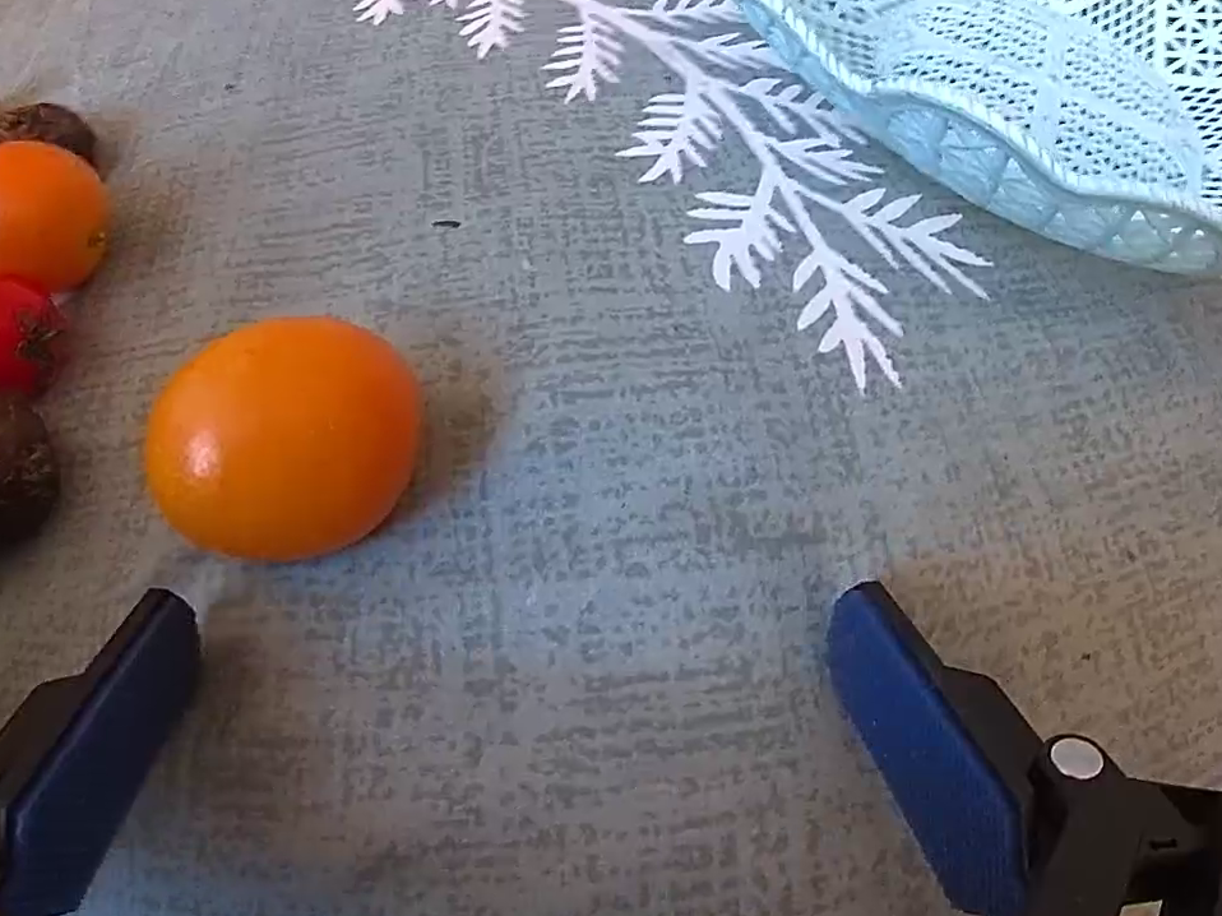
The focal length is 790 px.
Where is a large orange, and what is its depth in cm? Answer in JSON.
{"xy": [283, 436], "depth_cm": 10.5}
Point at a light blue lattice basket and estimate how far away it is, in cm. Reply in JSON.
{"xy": [1091, 45], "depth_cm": 17.6}
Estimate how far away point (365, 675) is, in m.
0.109
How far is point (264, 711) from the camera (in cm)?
10.6
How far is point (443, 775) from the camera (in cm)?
9.9
